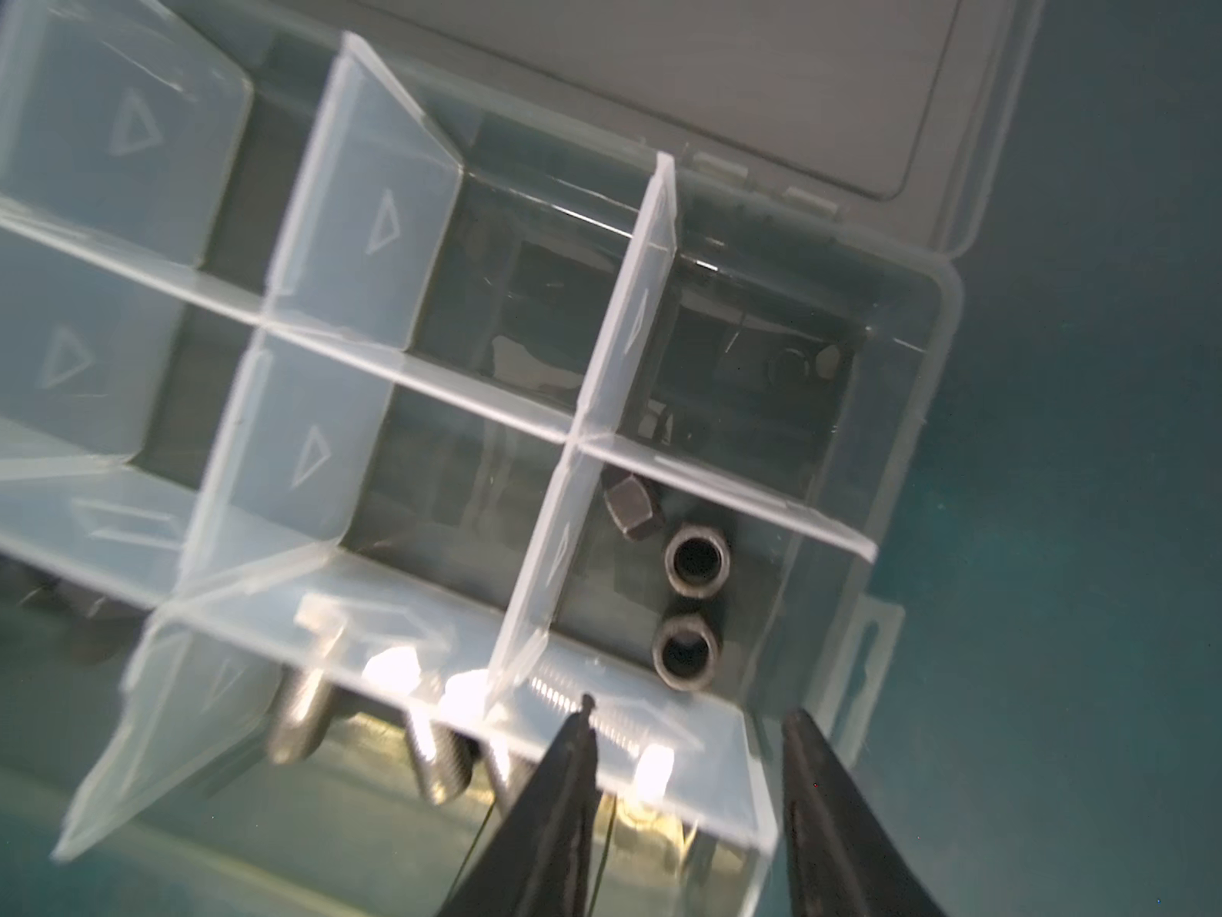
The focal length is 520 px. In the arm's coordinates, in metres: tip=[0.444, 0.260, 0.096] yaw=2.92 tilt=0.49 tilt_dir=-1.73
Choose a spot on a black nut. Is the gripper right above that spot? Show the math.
Black nut: at (629, 495)
Going straight down, the gripper lands at: (684, 621)
Error right in the picture: about -0.015 m
Error up in the picture: about 0.039 m
Picture right, in the arm's axes = (cos(yaw), sin(yaw)) = (cos(2.92), sin(2.92)) = (-0.976, 0.220)
Picture up, in the arm's axes = (-sin(yaw), cos(yaw)) = (-0.220, -0.976)
Move = error right * picture right + error up * picture up = -0.015 * (-0.976, 0.220) + 0.039 * (-0.220, -0.976) = (0.006, -0.041) m
New position = tip + move = (0.444, 0.260) + (0.006, -0.041) = (0.450, 0.219) m
Distance to move = sqrt(0.006^2 + (-0.041)^2) = 0.041 m
Lined up (within 0.02 m)? 0.041 >= 0.02, so no
